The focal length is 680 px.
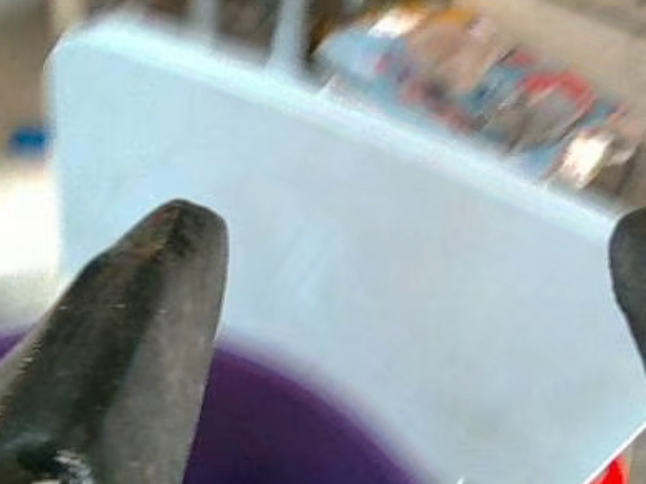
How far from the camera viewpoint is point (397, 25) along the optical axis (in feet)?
3.717

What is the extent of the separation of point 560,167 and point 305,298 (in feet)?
2.128

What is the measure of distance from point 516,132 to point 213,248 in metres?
1.232

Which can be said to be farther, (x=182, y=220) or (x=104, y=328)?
(x=182, y=220)

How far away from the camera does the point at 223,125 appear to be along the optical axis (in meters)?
0.348

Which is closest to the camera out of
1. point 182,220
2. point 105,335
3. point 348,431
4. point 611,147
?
point 105,335

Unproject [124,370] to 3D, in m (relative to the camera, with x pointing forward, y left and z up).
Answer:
(0.065, 0.018, -0.012)

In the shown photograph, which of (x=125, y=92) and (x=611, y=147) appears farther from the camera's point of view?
(x=611, y=147)

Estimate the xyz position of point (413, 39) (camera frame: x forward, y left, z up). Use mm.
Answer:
(1146, -158, 355)

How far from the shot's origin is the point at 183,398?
0.271 ft

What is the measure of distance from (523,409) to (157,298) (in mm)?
328

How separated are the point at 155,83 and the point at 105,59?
3.2cm

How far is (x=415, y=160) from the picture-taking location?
31.5 cm

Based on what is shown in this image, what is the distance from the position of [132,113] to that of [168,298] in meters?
0.314

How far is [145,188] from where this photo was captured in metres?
0.392

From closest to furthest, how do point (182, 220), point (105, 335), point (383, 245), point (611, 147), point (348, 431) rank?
point (105, 335) → point (182, 220) → point (348, 431) → point (383, 245) → point (611, 147)

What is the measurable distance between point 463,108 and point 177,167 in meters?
0.968

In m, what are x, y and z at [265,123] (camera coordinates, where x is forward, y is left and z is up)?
(0.337, 0.029, 0.060)

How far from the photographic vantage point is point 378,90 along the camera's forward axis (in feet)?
3.052

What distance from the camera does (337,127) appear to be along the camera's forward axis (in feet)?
1.062

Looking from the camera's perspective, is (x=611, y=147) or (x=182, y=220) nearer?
(x=182, y=220)

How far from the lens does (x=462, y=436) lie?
0.393 meters

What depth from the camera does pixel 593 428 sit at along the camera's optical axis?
0.353 meters
